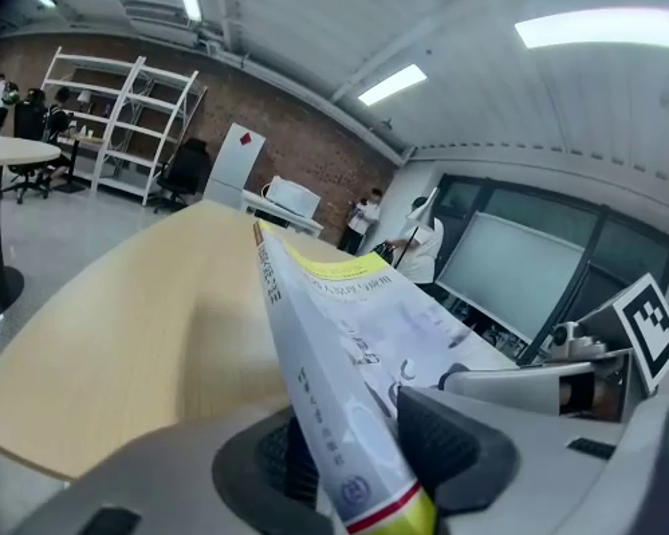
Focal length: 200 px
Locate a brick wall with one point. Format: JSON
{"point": [310, 148]}

